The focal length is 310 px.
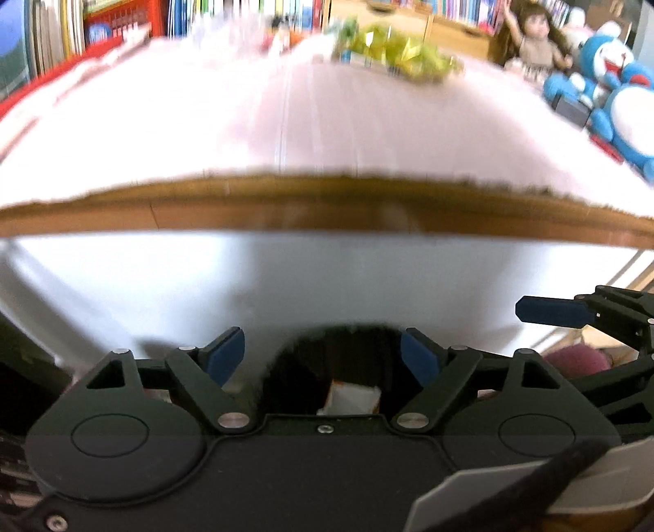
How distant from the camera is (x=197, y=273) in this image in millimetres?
297

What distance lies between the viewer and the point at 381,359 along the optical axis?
1.281 feet

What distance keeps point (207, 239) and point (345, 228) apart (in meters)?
0.12

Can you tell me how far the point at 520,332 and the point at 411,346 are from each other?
19.49 inches

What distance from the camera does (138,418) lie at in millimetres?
51

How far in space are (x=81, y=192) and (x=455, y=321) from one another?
456 millimetres

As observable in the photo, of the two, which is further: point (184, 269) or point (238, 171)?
point (184, 269)

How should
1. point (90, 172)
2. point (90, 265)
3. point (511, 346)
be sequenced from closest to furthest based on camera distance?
point (90, 172) < point (90, 265) < point (511, 346)

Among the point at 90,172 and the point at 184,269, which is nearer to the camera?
the point at 90,172

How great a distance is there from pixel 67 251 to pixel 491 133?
45.4 cm

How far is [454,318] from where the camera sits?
1.325 feet

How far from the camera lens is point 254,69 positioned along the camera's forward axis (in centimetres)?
27.7

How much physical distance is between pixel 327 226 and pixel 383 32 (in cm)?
25.9

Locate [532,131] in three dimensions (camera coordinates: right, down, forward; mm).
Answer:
(228, -139, 257)

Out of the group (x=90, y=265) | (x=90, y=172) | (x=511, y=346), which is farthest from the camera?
(x=511, y=346)

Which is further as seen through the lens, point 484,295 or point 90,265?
point 484,295

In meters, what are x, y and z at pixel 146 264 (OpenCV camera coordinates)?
(-0.188, 0.007, 0.283)

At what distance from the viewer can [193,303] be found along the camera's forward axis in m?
0.34

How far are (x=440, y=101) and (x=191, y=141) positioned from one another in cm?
23.1

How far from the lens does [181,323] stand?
379 millimetres

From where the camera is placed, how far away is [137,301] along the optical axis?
0.34m

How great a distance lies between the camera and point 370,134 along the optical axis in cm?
19.0

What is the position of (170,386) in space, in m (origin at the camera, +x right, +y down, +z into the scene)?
(-0.050, 0.042, 0.084)
